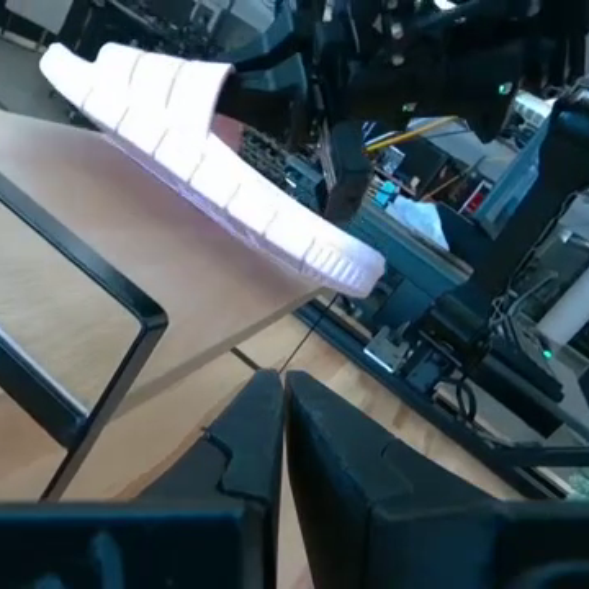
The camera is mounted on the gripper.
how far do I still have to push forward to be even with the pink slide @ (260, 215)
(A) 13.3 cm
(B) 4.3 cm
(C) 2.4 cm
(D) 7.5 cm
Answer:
(A)
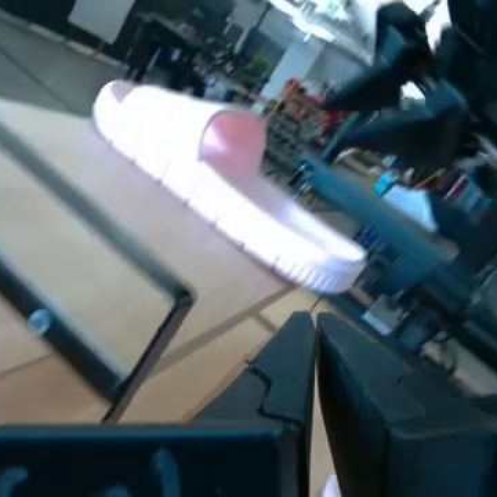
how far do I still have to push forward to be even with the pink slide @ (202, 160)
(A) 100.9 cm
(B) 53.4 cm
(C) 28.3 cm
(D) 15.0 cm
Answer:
(D)
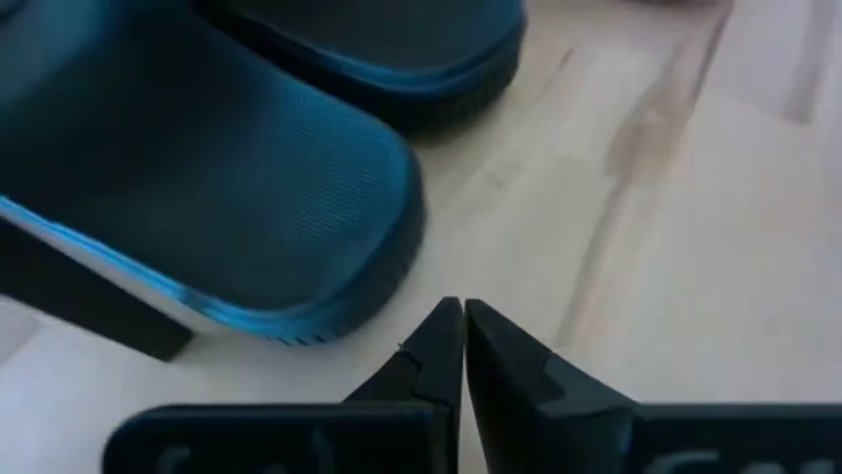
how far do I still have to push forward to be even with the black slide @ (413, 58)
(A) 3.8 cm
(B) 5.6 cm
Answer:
(B)
